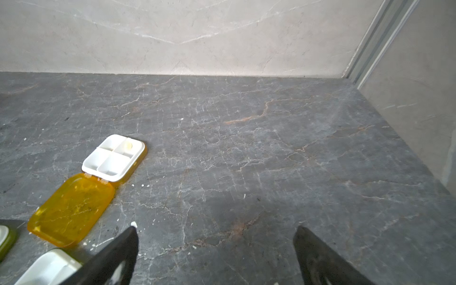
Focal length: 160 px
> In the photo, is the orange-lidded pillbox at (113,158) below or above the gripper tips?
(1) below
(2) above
(2)
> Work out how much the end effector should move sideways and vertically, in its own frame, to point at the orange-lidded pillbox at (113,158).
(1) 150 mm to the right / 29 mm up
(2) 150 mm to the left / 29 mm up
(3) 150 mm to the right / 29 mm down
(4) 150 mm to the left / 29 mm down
(4)
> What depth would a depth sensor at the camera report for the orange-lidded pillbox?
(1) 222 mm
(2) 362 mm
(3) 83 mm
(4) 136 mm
(1)
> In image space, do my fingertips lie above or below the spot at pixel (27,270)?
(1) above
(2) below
(1)
